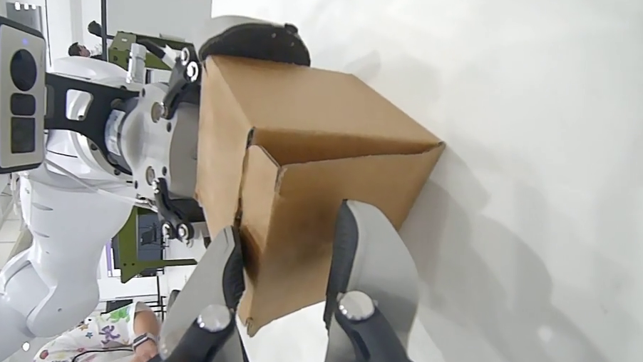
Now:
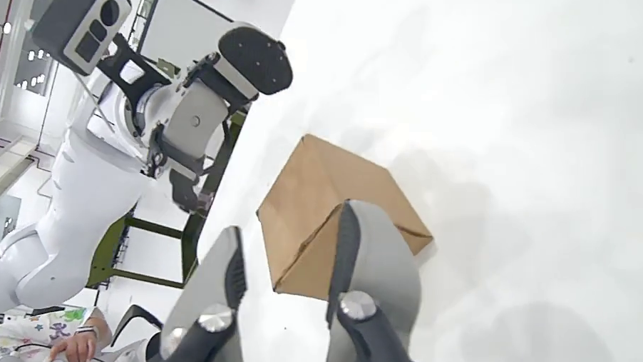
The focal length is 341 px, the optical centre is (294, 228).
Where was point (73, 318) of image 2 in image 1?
[119, 317]
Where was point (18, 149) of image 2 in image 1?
hidden
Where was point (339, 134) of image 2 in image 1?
hidden
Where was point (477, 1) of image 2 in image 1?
out of view
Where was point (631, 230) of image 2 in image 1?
out of view
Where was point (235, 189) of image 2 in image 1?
hidden
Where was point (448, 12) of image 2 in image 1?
out of view
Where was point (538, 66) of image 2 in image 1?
out of view
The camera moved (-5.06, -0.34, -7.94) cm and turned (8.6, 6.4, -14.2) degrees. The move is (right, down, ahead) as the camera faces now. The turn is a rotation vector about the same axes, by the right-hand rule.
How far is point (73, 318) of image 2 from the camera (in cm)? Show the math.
Same point in image 1: (119, 317)
Lens distortion: small
Without the rotation = (119, 317) rotated by (-8.6, -6.4, 14.2) degrees = (33, 325)
Shift in x = 33 - 73 = -40 px
Pixels from centre = 33 - 294 = -261 px
Depth = (focal length * move right - pixels from centre * move ahead) / shift = (341 * (-5.06) - (-261) * (-7.94)) / (-40) = (-1725.46 - 2072.34) / (-40) = -3797.8 / (-40) = 94.9 cm
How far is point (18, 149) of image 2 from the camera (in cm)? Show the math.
Same point in image 1: hidden, so can't triangulate
Depth by eye: about 580.7 cm
